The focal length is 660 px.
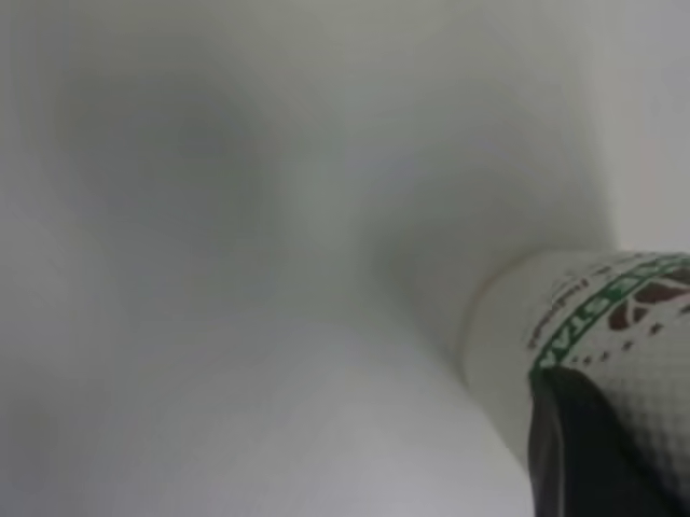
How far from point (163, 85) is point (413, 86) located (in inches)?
2.82

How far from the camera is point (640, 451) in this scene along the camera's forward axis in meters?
0.100

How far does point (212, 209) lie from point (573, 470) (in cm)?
12.8

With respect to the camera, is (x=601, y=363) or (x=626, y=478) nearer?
(x=626, y=478)

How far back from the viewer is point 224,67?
0.607 feet

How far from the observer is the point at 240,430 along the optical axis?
0.662 feet

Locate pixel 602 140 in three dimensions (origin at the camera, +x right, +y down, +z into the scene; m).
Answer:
(0.080, -0.041, 0.214)

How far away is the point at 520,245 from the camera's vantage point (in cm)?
21.3

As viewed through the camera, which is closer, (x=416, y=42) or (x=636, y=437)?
(x=636, y=437)

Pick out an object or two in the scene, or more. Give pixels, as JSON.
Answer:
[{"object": "cup wall", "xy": [604, 322]}]

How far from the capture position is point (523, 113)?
20.6 cm

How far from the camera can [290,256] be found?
7.76 inches

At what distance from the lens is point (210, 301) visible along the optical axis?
0.636ft

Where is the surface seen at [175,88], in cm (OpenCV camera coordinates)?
(-4.9, -4.9, 18.3)

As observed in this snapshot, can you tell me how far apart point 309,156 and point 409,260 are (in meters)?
0.044

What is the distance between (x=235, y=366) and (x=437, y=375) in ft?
0.211

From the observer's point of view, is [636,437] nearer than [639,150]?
Yes

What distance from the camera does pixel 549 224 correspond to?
0.701ft
